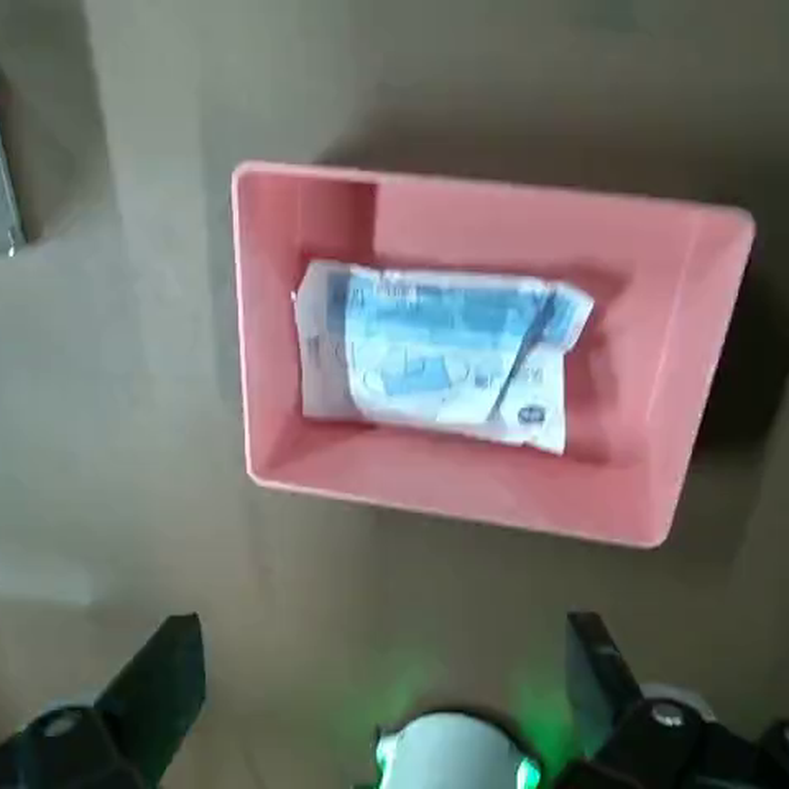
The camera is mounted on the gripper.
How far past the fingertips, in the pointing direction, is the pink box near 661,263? 0.338 m
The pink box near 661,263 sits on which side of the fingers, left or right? right
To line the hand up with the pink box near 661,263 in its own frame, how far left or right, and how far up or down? right 0.185 m, up 0.117 m
